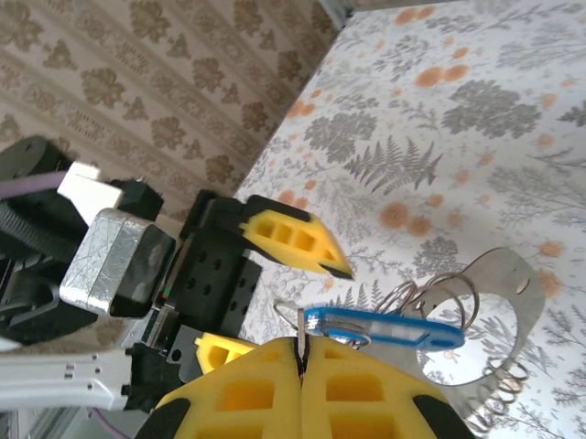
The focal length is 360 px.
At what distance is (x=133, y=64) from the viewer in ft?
2.045

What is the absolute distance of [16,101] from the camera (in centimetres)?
54.4

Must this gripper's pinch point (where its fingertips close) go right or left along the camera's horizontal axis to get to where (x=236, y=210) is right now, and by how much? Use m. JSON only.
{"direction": "left", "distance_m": 0.035}

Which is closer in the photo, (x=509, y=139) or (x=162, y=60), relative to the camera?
(x=509, y=139)

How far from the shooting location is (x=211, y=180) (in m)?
0.785

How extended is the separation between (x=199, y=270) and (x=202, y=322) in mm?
32

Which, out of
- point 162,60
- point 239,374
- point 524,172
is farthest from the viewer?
point 162,60

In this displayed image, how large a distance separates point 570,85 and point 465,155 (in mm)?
136

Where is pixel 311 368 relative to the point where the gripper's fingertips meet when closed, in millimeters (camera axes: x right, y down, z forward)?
(2, -5, -20)

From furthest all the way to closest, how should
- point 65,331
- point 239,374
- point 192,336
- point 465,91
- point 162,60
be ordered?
point 162,60
point 465,91
point 65,331
point 192,336
point 239,374

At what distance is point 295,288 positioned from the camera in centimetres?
53.8

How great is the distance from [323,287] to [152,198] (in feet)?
1.247

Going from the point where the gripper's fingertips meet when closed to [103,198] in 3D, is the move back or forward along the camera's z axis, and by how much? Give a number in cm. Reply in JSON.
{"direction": "forward", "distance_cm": 5.9}

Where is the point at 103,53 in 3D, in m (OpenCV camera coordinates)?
(-0.322, -0.277, 0.591)

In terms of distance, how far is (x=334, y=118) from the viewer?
0.654m

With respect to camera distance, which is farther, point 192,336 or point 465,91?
point 465,91

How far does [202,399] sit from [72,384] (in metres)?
0.451

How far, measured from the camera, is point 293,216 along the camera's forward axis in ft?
0.649

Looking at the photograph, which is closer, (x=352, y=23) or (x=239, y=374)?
(x=239, y=374)

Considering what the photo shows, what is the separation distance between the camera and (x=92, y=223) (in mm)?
146

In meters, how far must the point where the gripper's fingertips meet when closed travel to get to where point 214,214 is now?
0.129

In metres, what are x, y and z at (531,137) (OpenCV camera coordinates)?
(0.279, -0.097, 0.418)

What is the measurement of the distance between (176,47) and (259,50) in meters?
0.179

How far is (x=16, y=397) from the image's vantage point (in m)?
0.385

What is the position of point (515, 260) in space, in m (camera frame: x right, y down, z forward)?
(0.232, 0.043, 0.373)

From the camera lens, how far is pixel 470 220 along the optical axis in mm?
420

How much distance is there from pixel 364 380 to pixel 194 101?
28.50 inches
